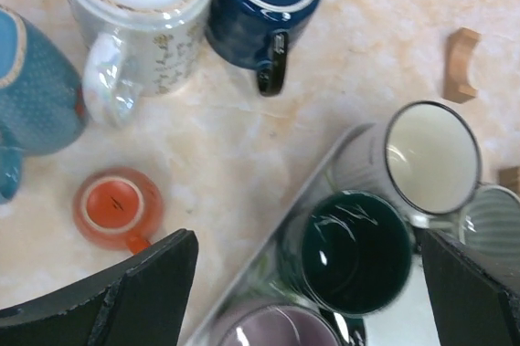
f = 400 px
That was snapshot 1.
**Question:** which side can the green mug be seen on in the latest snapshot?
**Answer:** right

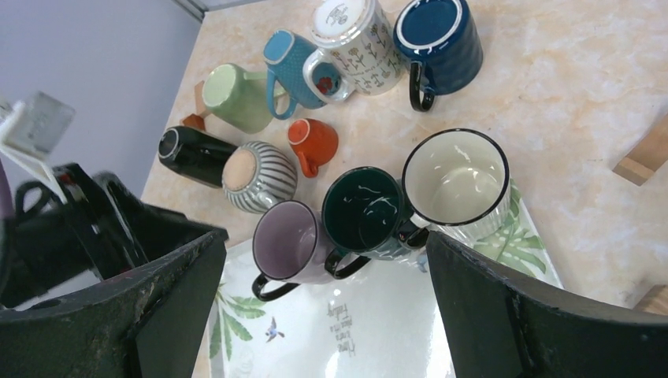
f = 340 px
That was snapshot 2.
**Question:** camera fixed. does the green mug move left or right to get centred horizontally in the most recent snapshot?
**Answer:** right

